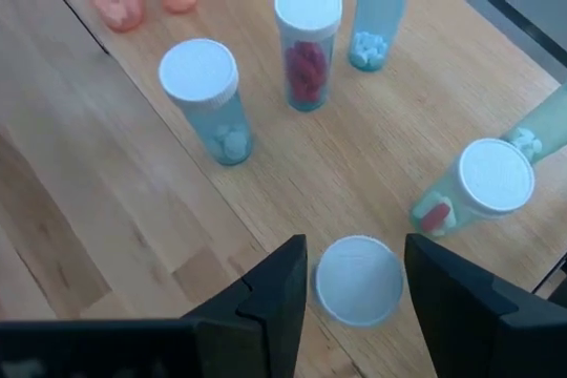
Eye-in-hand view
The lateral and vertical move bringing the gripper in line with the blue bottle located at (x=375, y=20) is 1.2 centimetres right and 7.5 centimetres up.
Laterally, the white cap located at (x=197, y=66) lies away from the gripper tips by 5.6 centimetres left.
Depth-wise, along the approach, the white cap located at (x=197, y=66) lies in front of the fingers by 2.9 centimetres.
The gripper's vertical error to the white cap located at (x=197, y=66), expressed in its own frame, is 5.4 centimetres up.
